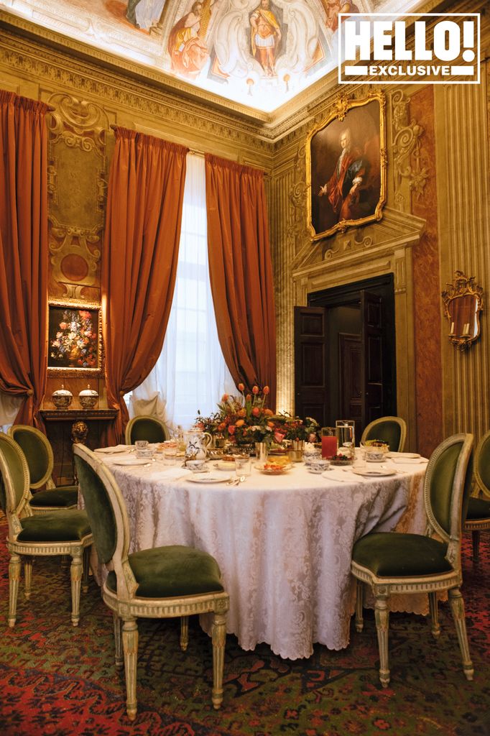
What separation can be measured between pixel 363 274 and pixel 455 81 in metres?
2.16

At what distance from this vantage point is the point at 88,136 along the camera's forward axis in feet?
20.3

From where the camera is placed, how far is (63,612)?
2.71m

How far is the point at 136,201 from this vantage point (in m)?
6.35

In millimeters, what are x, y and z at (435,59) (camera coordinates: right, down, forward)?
(2005, -3256, 5336)

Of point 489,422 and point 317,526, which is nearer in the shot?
point 317,526

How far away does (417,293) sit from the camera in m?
5.48

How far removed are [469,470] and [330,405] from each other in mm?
5387

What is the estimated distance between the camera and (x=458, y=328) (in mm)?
4969

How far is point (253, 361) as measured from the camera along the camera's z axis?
7.28 metres

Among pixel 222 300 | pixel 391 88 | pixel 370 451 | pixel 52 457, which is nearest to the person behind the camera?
pixel 370 451

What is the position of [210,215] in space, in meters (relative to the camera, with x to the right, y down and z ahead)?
(-0.47, -2.11, 7.04)

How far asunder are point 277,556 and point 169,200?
5.45 m

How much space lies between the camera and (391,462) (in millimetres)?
2988

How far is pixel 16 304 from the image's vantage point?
545 cm

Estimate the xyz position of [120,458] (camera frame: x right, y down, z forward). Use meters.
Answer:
(-0.76, 0.55, 3.07)

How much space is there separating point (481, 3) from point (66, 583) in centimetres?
616

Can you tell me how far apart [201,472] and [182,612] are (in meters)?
0.80

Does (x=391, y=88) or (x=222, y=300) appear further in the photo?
(x=222, y=300)

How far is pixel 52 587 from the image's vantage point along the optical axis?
306 centimetres

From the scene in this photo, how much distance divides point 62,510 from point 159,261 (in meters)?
4.13

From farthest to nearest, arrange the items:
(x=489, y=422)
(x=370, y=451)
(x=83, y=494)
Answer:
(x=489, y=422)
(x=370, y=451)
(x=83, y=494)

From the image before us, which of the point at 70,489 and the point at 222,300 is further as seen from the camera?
the point at 222,300
